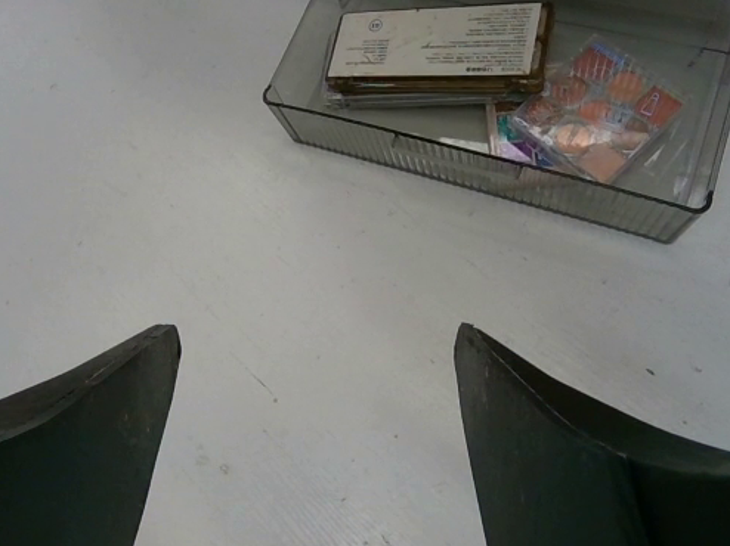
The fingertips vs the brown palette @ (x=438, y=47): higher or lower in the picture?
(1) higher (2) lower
(2) lower
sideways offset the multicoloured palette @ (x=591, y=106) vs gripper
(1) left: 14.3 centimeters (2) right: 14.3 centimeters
(2) right: 14.3 centimeters
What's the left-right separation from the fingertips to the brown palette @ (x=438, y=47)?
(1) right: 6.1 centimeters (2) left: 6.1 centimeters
(1) right: 6.1 centimeters
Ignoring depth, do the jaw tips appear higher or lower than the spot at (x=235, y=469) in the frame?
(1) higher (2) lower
(1) higher
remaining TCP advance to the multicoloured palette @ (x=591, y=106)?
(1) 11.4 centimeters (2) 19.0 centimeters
(2) 19.0 centimeters
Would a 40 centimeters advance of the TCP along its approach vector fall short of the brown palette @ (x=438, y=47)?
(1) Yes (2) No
(2) No
